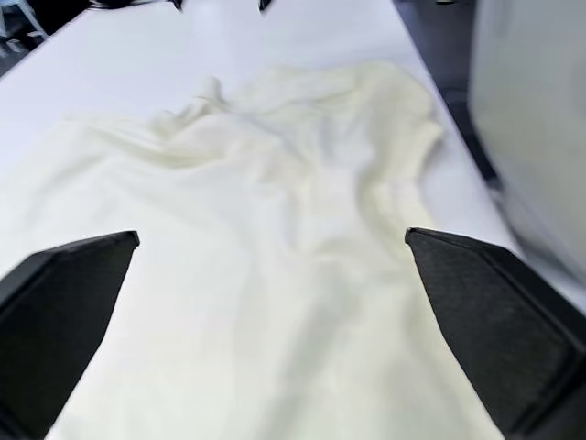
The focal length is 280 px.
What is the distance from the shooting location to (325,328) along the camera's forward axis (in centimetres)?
15.2

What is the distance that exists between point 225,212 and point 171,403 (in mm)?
131

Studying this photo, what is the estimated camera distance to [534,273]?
58 mm

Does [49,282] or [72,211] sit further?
[72,211]

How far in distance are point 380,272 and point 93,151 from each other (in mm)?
347

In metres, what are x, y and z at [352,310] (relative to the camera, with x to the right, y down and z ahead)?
(0.034, 0.044, 0.155)

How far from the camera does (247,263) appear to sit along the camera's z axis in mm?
189

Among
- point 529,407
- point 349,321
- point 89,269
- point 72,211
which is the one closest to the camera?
point 529,407

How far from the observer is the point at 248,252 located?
0.19 meters

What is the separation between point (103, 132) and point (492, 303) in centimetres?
42.6

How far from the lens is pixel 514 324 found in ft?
0.18

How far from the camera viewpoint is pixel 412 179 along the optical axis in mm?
208

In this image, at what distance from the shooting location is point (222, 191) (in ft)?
0.79

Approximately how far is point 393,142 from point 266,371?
0.20 metres

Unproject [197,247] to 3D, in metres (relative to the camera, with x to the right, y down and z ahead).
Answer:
(-0.070, 0.012, 0.205)

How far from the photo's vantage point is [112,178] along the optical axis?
0.932ft

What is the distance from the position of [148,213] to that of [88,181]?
0.11 meters

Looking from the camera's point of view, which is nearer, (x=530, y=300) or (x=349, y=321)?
(x=530, y=300)

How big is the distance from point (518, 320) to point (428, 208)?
149 millimetres

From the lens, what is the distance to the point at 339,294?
6.39 inches

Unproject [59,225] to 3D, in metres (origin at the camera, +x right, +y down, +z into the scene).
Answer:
(-0.212, -0.006, 0.253)

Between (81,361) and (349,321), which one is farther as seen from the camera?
(349,321)

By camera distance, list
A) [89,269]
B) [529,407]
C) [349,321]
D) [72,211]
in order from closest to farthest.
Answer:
1. [529,407]
2. [89,269]
3. [349,321]
4. [72,211]
